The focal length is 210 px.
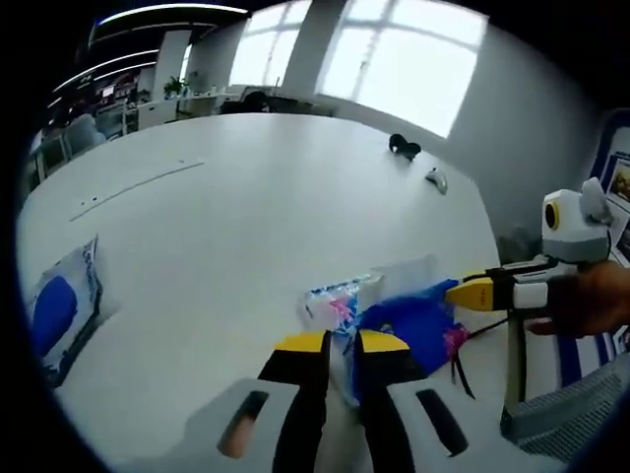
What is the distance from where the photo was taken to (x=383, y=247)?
261 mm

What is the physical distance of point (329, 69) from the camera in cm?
200.2

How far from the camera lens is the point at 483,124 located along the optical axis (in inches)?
55.84

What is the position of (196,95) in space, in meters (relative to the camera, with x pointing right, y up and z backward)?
(-2.034, 2.160, -1.941)

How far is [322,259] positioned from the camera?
0.708ft

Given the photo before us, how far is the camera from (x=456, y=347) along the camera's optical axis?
0.15 metres

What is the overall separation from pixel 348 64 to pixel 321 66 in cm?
37.2

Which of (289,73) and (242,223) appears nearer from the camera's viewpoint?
(242,223)

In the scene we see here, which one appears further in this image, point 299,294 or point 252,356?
point 299,294

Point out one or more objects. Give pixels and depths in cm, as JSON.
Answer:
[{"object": "blue packet", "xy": [409, 320], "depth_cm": 14.8}]

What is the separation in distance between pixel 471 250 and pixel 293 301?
1.103 ft

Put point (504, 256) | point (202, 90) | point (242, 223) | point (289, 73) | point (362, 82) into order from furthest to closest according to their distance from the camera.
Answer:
point (202, 90) > point (289, 73) > point (362, 82) > point (504, 256) > point (242, 223)

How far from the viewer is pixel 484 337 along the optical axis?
182 mm

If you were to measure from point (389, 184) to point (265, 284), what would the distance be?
37.9cm

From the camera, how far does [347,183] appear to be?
0.39 meters

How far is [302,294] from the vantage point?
17.6 cm

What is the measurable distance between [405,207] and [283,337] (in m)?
0.33

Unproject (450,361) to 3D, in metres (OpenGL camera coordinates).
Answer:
(0.108, -0.111, -0.152)
